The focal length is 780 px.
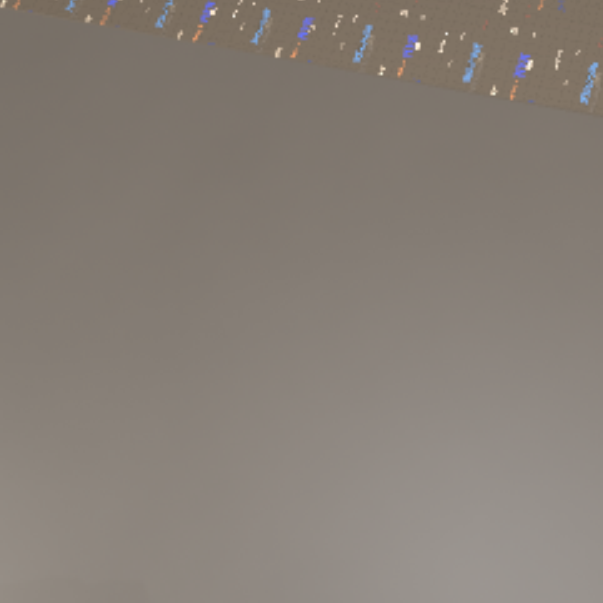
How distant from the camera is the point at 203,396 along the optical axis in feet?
0.782

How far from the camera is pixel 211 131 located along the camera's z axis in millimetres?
269

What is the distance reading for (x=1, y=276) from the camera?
0.273 metres

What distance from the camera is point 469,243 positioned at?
0.230m

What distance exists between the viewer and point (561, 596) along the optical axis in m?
0.192

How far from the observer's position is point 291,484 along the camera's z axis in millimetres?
222

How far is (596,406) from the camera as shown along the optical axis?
20.5cm
